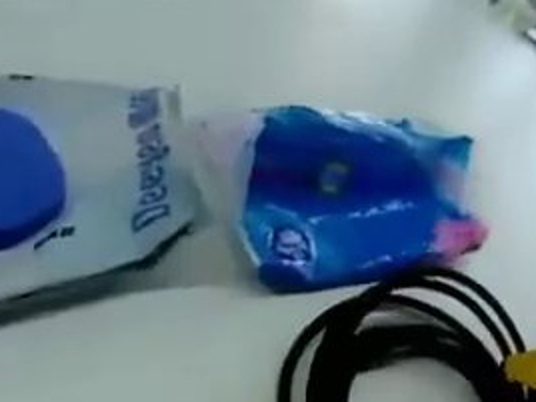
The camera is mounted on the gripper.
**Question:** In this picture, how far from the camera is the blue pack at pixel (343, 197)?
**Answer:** 7.6 inches

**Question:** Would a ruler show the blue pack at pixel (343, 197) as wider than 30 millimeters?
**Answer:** yes

